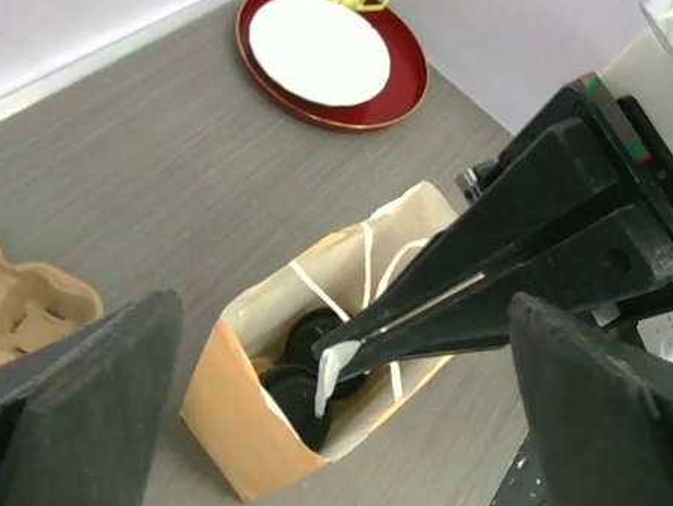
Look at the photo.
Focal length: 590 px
### Tell me the distance from the viewpoint to the spot at x=350, y=97. Measure in centimetres. Just the number.
82.6

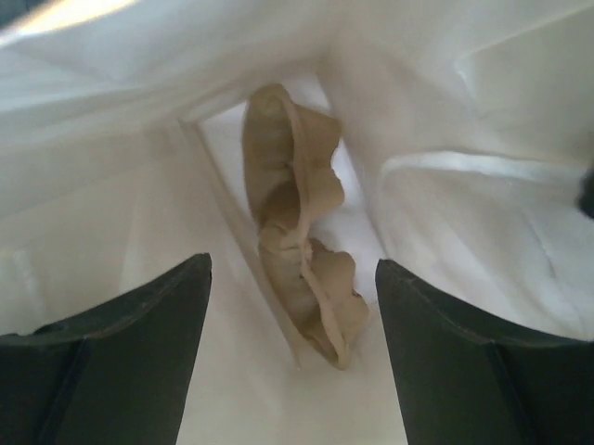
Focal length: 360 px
### Tell me the distance from the viewpoint to the spot at x=160, y=389. Measure in centimetres. Just the number.
9.6

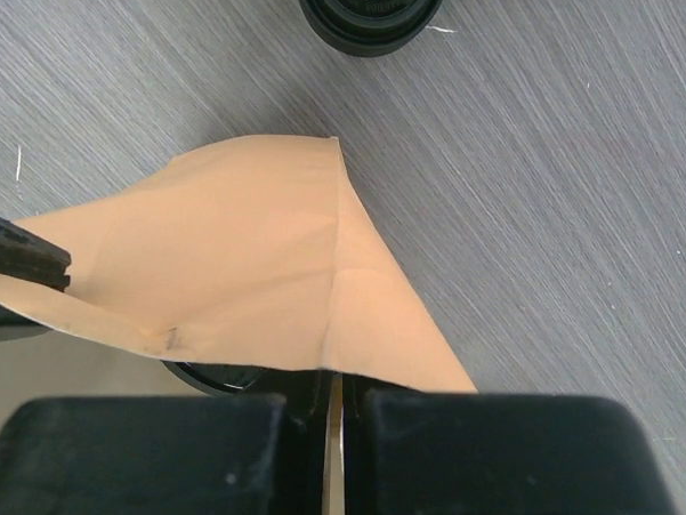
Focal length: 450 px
### Tell me the distance from the viewpoint to the spot at x=132, y=16. Measure in centimetres. Just the number.
27.6

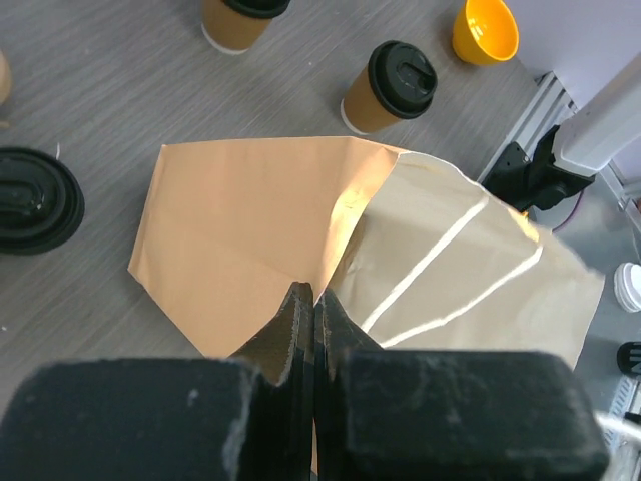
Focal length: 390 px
### Tell me the distance from the viewpoint to the spot at x=190, y=284. Measure in centimetres. Just the number.
23.8

